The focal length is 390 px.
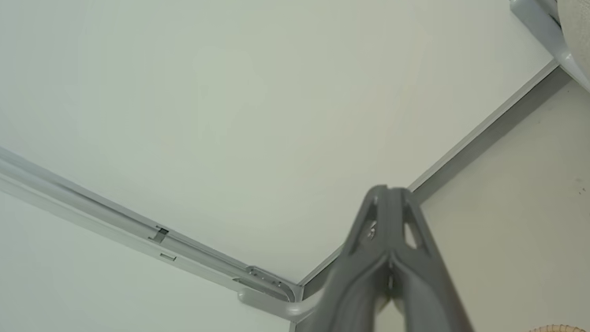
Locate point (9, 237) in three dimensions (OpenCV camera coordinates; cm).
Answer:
(-55.8, 14.3, 87.7)

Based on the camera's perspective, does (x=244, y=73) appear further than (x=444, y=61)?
Yes

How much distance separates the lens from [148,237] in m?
1.031

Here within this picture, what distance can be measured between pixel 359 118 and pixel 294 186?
25.1cm

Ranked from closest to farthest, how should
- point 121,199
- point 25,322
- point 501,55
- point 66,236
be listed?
1. point 501,55
2. point 25,322
3. point 66,236
4. point 121,199

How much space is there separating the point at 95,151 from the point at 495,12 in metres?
0.921

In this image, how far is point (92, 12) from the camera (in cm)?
79.3

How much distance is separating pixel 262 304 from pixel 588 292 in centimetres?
79.3

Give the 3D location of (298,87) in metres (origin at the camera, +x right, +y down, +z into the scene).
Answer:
(0.009, -0.162, 0.819)

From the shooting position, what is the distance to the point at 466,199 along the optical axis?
0.824 metres

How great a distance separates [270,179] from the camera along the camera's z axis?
0.973m

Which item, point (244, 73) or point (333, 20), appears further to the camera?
point (244, 73)

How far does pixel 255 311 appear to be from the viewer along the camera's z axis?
1055 mm

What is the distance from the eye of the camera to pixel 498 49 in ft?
2.280

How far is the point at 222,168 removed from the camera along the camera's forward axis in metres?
0.975

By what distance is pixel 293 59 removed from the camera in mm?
783

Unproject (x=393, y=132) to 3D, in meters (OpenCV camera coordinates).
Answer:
(0.220, -0.076, 0.843)

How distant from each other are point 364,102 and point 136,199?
25.04 inches

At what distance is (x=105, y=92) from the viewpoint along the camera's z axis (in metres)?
0.896

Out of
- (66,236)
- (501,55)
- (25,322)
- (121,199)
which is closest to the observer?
(501,55)

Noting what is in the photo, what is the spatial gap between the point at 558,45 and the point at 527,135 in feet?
0.635

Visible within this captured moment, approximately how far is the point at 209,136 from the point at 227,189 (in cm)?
15.5

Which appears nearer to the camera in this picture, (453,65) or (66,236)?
(453,65)
